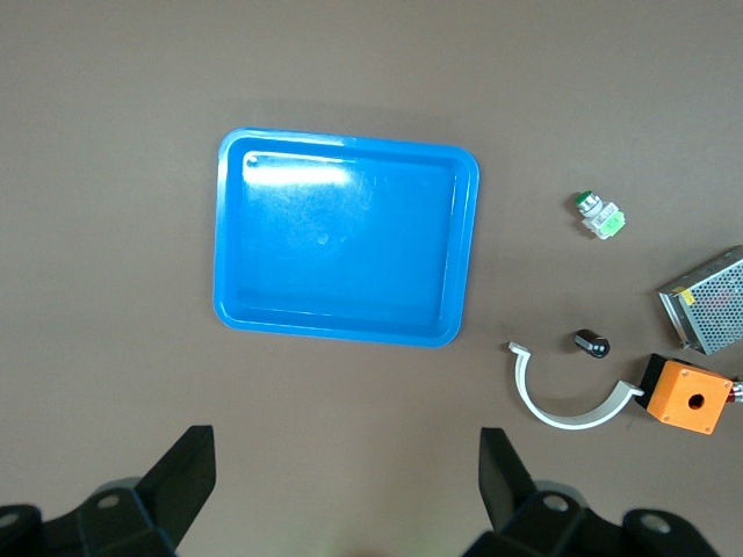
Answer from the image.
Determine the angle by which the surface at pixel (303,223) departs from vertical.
approx. 90°

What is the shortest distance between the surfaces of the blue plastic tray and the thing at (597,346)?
approx. 6.4 in

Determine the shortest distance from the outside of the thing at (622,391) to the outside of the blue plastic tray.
approx. 3.0 in

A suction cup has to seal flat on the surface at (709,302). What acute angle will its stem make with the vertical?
approx. 2°

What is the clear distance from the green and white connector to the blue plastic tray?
approx. 5.1 in

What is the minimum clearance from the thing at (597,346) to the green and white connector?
approx. 5.0 in

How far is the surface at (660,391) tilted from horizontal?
approx. 85°

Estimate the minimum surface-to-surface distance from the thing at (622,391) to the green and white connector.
approx. 6.7 in

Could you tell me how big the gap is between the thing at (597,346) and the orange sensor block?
approx. 3.3 in

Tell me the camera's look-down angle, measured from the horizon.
approx. 81°

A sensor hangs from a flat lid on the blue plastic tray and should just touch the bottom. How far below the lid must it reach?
approx. 1.0 in

